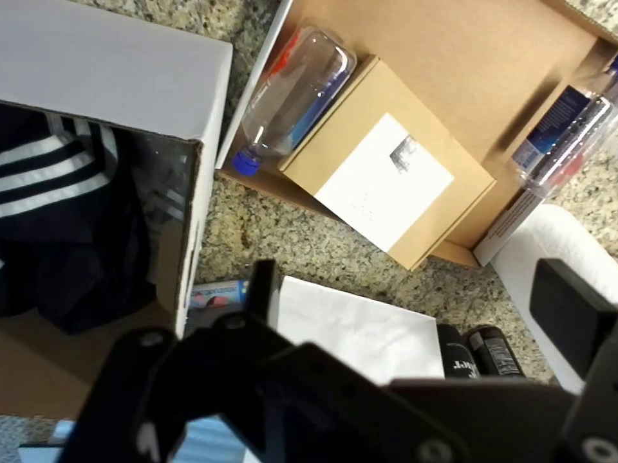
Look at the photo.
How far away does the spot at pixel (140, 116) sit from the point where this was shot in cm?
30.6 centimetres
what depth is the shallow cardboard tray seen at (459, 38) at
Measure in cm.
50.9 centimetres
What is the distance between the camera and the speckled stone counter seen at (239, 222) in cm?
63.5 centimetres
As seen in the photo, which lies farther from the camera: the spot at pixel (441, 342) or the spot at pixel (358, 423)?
the spot at pixel (441, 342)
